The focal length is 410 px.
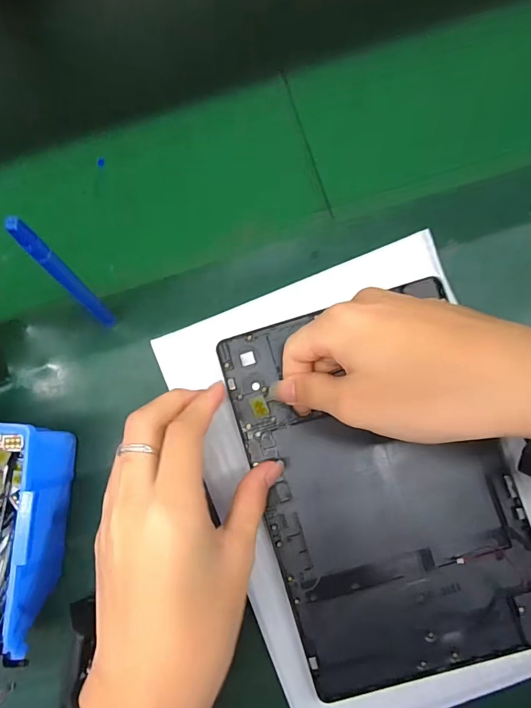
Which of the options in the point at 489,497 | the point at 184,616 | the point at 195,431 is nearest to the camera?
the point at 184,616

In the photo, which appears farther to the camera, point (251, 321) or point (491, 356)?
point (251, 321)

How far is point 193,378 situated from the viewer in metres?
0.28

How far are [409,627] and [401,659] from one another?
0.064 feet

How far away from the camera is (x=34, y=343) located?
284 millimetres

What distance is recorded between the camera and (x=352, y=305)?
0.22 metres

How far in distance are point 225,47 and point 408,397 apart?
0.44 metres

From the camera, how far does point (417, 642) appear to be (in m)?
0.24

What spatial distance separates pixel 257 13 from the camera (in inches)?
17.43

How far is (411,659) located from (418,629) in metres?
0.02

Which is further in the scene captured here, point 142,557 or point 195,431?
point 195,431

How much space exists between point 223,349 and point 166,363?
0.04 m

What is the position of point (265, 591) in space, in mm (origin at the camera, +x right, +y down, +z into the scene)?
(0, 152, 248)

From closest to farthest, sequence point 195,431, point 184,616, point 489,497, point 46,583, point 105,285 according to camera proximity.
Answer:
1. point 184,616
2. point 195,431
3. point 46,583
4. point 489,497
5. point 105,285

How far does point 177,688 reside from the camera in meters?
0.16

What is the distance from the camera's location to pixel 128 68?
1.542 ft

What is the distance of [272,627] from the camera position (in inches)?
9.61

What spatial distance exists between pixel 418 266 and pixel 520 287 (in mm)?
68

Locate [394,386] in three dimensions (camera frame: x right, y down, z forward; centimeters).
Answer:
(5.9, 1.6, 19.5)

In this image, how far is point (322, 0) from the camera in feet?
1.39

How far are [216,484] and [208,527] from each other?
0.07 meters

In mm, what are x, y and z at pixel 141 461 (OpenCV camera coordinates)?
(-62, 55, 198)

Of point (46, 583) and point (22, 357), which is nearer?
point (46, 583)
